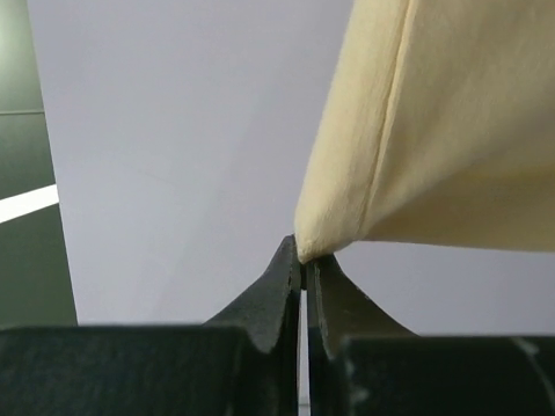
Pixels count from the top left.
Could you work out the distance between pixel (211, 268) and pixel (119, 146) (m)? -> 0.179 m.
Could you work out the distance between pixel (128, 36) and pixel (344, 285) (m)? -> 0.484 m.
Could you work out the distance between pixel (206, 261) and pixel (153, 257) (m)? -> 0.067 m.
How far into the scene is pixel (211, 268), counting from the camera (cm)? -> 56.5 cm.
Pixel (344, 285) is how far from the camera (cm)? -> 10.0 cm.
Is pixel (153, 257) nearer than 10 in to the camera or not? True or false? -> False.
